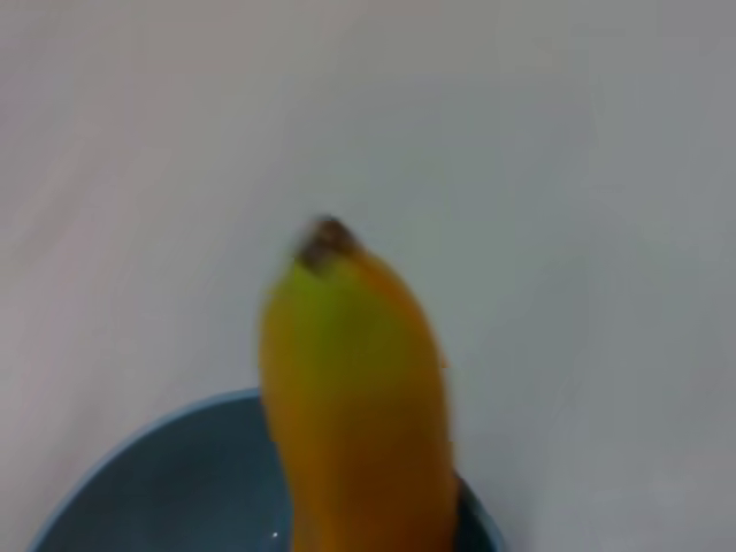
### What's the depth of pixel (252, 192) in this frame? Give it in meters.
0.334 m or so.

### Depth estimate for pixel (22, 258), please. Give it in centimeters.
It's about 35.4 cm away.

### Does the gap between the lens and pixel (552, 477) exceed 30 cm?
No

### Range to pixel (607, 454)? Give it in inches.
9.0 in, roughly.

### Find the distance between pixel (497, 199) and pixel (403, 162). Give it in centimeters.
roughly 5.0 cm

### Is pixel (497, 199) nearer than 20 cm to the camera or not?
No

